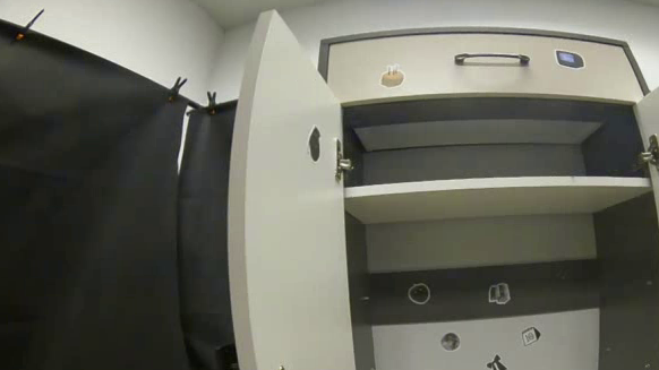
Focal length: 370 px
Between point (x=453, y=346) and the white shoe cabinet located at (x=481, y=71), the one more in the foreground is the white shoe cabinet located at (x=481, y=71).
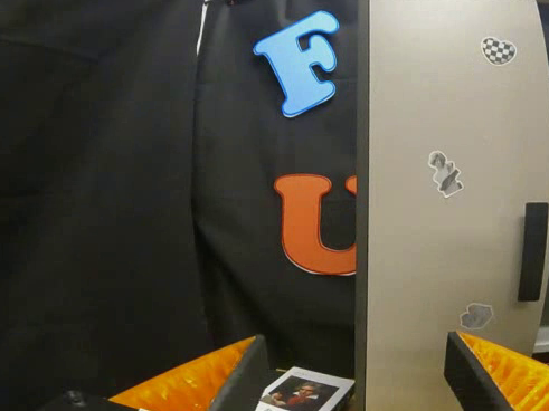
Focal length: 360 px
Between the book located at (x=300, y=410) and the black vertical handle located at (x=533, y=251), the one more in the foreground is the black vertical handle.
